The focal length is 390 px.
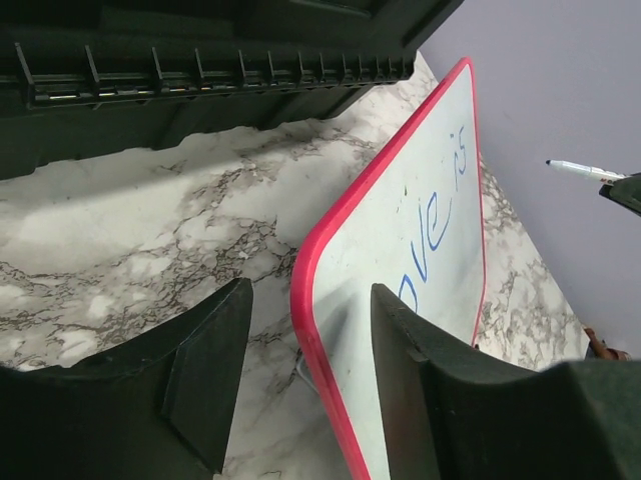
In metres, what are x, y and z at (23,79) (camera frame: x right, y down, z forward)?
(-0.111, -0.061, 0.143)

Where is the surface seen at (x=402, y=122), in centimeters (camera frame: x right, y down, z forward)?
(12.4, -19.2, 61.5)

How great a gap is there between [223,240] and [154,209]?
0.183ft

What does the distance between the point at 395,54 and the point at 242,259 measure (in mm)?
243

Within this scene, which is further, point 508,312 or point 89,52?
point 508,312

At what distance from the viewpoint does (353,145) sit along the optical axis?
0.492 meters

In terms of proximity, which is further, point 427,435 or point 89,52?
point 89,52

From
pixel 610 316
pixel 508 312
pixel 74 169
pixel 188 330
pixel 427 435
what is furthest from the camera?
pixel 610 316

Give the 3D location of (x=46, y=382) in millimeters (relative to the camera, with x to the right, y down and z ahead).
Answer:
(-31, 15, 43)

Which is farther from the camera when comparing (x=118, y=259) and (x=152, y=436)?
(x=118, y=259)

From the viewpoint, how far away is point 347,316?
6.08 inches

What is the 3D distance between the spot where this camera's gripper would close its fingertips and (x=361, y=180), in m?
0.055

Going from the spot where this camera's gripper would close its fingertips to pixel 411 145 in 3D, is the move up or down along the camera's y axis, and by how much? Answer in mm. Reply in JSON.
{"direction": "up", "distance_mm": 74}

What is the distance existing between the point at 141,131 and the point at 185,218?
0.068 m

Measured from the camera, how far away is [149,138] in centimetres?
28.3

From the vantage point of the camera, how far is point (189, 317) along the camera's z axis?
4.14 inches

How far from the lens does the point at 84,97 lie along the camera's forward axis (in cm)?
16.3

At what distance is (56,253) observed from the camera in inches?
9.03

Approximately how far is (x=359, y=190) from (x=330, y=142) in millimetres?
316

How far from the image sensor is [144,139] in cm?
28.0

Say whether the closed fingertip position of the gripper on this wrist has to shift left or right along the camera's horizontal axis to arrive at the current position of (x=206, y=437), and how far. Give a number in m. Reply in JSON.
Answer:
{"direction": "left", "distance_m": 0.022}

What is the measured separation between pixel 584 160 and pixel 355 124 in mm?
481

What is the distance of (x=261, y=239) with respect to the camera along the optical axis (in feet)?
1.099

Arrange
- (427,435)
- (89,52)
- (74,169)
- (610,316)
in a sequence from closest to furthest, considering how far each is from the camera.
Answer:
(427,435)
(89,52)
(74,169)
(610,316)

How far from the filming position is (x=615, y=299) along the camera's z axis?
745mm

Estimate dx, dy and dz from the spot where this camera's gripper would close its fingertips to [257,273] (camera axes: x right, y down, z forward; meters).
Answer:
(-0.046, 0.005, 0.169)

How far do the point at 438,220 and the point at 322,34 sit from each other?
15.1cm
